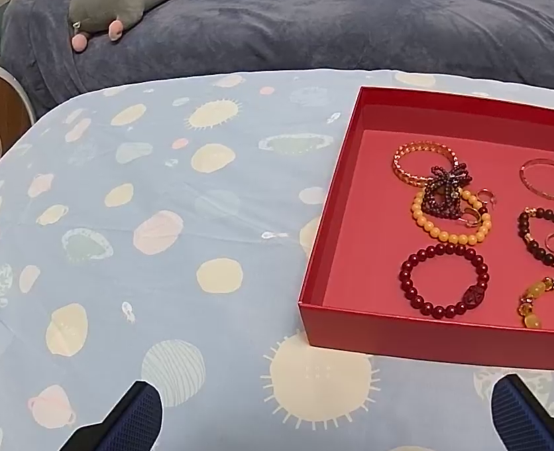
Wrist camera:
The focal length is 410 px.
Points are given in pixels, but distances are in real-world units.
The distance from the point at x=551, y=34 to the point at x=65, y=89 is 127.9 centimeters.
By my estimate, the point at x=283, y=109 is 44.9 centimeters from the camera.
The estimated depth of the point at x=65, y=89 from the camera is 104.1 centimeters.
